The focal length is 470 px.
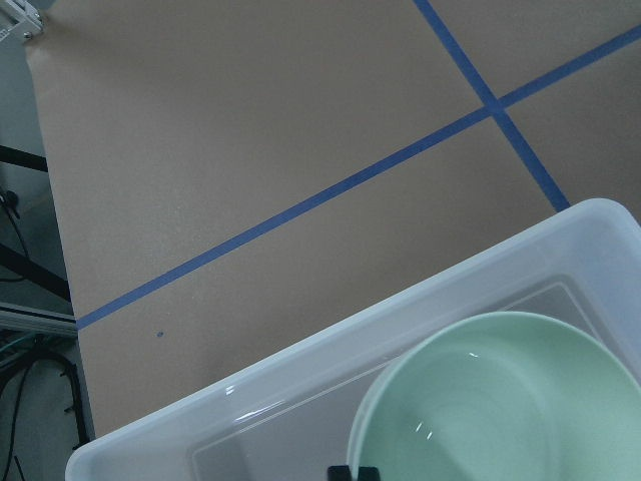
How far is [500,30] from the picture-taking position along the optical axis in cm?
37.1

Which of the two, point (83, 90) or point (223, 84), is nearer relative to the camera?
point (223, 84)

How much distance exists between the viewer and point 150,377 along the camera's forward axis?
0.377 metres

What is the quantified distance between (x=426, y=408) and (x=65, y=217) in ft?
1.281

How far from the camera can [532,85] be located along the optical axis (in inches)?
13.77

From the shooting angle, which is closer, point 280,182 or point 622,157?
point 622,157

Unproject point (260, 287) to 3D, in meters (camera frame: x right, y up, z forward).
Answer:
(-0.048, -0.035, 0.370)

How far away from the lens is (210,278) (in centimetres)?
38.6

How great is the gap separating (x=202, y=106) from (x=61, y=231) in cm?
18.4

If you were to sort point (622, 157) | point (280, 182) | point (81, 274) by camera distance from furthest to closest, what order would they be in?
point (81, 274) > point (280, 182) > point (622, 157)

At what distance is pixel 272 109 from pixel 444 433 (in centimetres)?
30.0

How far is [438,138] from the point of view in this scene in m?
0.360

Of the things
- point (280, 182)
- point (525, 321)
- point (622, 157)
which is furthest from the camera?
point (280, 182)

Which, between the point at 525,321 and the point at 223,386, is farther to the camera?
the point at 223,386

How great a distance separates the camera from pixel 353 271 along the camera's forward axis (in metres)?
0.350

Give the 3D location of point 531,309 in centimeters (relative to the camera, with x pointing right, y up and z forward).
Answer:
(13.8, -4.3, 30.5)

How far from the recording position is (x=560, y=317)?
0.298m

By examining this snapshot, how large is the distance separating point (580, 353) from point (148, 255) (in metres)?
0.338

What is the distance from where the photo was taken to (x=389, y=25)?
0.404m

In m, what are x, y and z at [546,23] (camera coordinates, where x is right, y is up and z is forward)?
(0.175, 0.171, 0.361)

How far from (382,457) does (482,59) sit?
0.304 m

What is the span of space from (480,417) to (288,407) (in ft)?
0.478

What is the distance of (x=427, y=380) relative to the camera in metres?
0.235
